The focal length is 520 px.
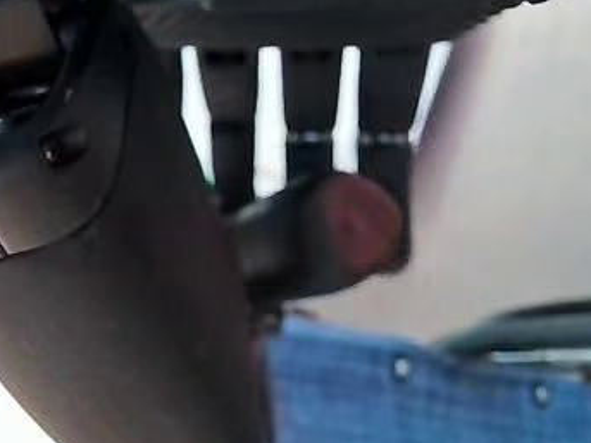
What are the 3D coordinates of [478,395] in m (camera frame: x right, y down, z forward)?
(0.115, 0.110, 0.344)

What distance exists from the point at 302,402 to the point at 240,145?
186 millimetres

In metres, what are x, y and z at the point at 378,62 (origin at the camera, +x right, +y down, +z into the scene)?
(0.017, -0.034, 0.113)

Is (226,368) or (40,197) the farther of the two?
(226,368)

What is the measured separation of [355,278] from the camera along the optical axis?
0.114m

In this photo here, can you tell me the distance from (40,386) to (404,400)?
0.274 m

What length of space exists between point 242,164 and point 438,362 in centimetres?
25.2

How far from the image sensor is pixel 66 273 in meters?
0.062

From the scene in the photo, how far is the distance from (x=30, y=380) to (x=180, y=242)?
0.031 metres

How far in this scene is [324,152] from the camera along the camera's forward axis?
12.9 centimetres

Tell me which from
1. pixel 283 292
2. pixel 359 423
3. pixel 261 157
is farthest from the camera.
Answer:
pixel 359 423

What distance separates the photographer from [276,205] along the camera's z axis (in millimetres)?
105

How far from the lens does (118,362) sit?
7.3cm

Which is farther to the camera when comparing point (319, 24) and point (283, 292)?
point (283, 292)

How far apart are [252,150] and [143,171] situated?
0.071m

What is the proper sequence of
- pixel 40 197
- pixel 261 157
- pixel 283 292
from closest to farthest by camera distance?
pixel 40 197, pixel 283 292, pixel 261 157

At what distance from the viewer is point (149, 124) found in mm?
63

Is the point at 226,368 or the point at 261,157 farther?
the point at 261,157

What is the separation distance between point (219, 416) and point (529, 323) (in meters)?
0.371

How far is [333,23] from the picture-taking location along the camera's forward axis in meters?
0.074

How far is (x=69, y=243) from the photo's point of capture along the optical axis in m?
0.060

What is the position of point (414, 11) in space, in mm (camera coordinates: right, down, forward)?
(15, -28, 70)

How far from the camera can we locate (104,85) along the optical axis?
58 mm
